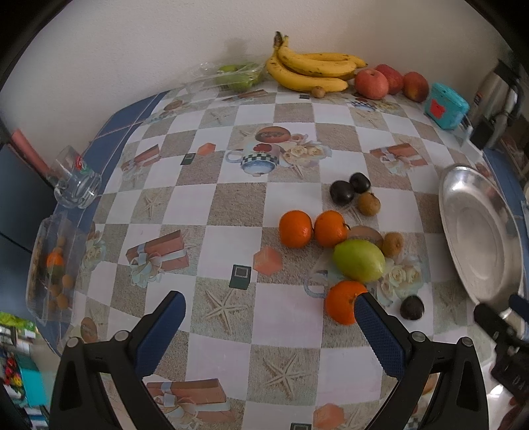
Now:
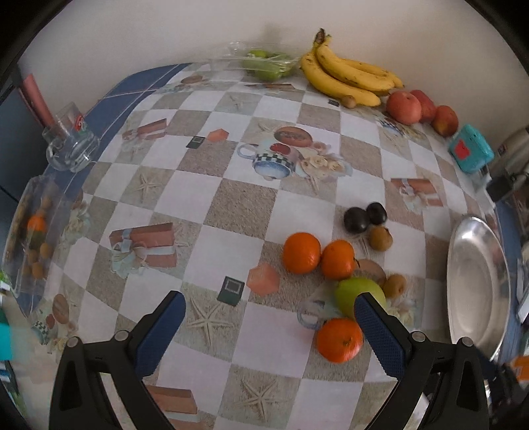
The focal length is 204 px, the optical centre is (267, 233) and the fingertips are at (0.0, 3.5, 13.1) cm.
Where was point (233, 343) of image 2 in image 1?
[250, 324]
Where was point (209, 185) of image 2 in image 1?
[206, 191]
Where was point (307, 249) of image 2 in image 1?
[299, 223]
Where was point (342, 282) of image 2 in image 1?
[337, 247]
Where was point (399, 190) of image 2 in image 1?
[380, 158]
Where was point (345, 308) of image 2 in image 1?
[347, 270]
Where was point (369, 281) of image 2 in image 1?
[365, 242]
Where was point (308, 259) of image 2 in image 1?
[301, 232]
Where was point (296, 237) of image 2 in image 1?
[287, 216]
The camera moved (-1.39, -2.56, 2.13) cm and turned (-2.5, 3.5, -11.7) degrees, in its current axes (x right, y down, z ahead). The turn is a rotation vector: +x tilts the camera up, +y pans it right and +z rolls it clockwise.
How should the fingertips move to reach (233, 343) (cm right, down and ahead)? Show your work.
In image 1: (250, 324)
Lens distortion: too large to triangulate
Depth by eye ≈ 16.2 cm
Right of the camera ≈ -3.1 cm
Down from the camera ≈ 9.9 cm
From the fingertips = (right, down, depth) − fingertips = (-3.1, 9.9, 16.2) − (0.0, 3.5, 13.1) = (-3.1, 6.4, 3.1) cm
Between the fingers? no
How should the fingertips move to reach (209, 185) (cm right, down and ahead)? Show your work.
In image 1: (206, 191)
Lens distortion: small
Without the rotation = (206, 191) rotated by (2.5, -3.5, 11.7) degrees = (203, 168)
Disparity in y = 168 − 185 = -17 px
Pixels from centre = 168 − 233 = -65 px
Depth = (focal length × move down − pixels from centre × move ahead) ÷ disparity = (204 × (-2.56) − (-65) × 2.13) ÷ (-17) = (-522.24 − (-138.45)) ÷ (-17) = -383.79 ÷ (-17) = 22.6 cm
Right of the camera ≈ -6.8 cm
Down from the camera ≈ -5.6 cm
From the fingertips = (right, down, depth) − fingertips = (-6.8, -5.6, 22.6) − (0.0, 3.5, 13.1) = (-6.8, -9.1, 9.5) cm
Between the fingers? no
